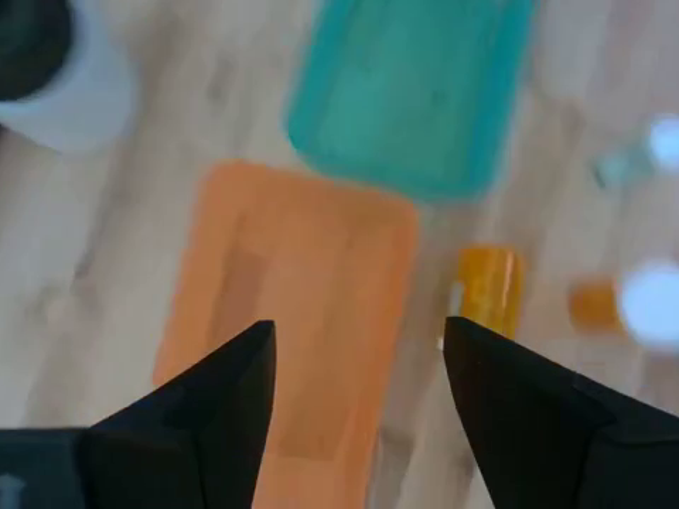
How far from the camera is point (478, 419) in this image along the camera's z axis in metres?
0.089

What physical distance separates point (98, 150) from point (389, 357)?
0.259 metres

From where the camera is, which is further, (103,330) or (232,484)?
(103,330)

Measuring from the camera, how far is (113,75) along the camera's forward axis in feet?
1.001

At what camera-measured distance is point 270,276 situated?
32.2cm

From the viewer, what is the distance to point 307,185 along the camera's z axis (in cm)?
32.8

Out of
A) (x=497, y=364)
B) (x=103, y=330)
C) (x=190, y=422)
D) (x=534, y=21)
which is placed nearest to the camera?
(x=190, y=422)

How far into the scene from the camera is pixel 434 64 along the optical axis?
1.119 ft

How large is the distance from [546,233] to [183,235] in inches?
10.20

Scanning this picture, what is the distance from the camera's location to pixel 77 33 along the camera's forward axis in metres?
0.261

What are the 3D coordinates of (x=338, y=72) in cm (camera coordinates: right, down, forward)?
(-0.1, -13.4, 33.8)

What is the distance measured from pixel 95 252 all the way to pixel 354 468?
9.39 inches

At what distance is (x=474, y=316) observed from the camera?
0.301 meters

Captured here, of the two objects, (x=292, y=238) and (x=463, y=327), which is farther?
(x=292, y=238)

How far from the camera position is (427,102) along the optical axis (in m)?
0.338

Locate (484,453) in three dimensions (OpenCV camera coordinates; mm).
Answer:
(27, 37, 87)

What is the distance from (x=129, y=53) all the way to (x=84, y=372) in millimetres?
238

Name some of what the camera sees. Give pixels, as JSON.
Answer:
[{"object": "tray", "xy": [282, 325]}]
